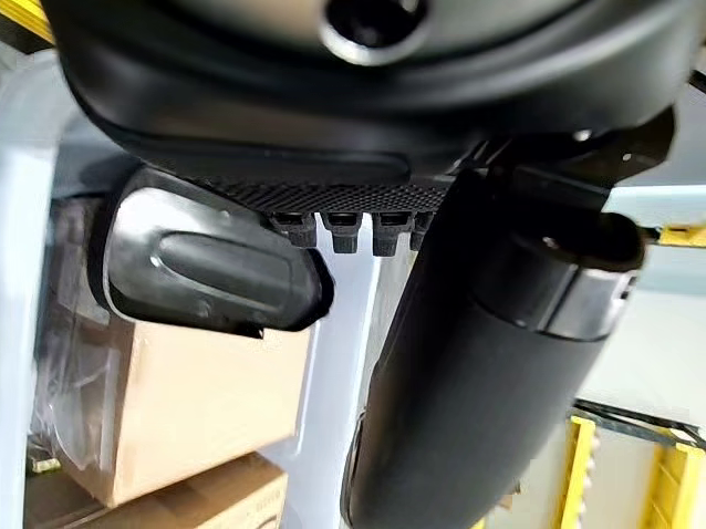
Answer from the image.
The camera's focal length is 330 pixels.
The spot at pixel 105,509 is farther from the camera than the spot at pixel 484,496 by 24.6 cm.
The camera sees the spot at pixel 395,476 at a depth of 9.5 cm.
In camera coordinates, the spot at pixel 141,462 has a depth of 31.6 cm.
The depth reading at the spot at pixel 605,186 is 5.8 cm.
